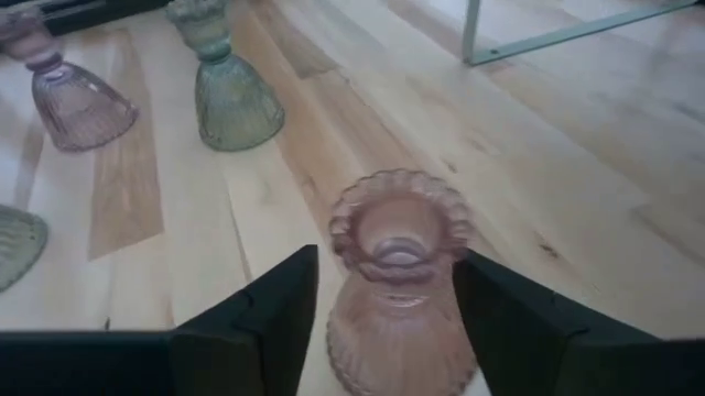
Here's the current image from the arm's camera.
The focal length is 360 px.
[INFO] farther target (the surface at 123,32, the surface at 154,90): surface at 123,32
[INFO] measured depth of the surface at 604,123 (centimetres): 23.9
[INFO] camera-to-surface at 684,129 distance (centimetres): 22.8
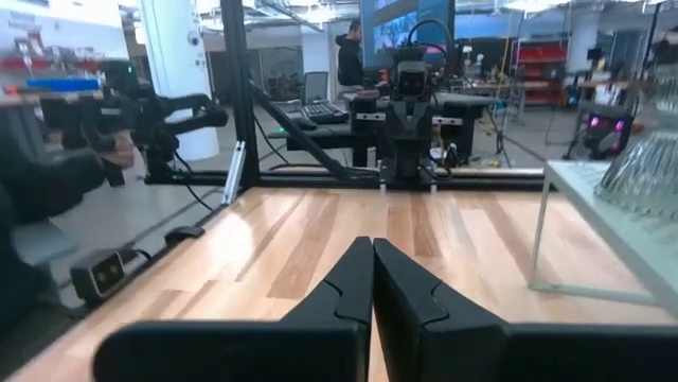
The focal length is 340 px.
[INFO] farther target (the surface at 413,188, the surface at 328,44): surface at 328,44
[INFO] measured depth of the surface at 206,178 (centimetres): 81.7
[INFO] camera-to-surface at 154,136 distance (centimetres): 76.7
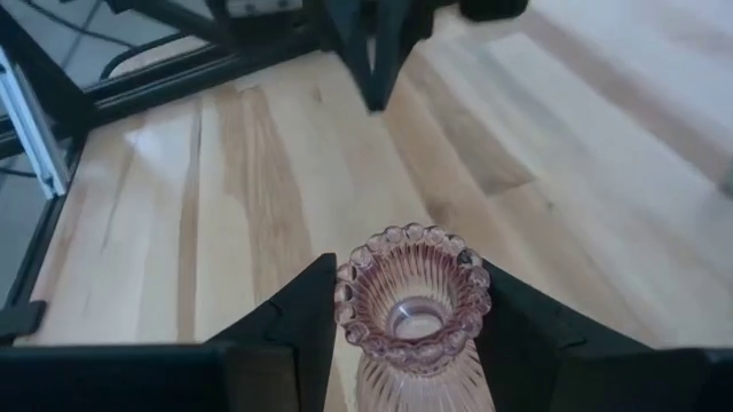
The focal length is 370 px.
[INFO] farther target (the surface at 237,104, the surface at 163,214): surface at 237,104
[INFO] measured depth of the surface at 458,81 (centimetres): 35.3
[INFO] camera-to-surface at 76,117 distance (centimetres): 41.9
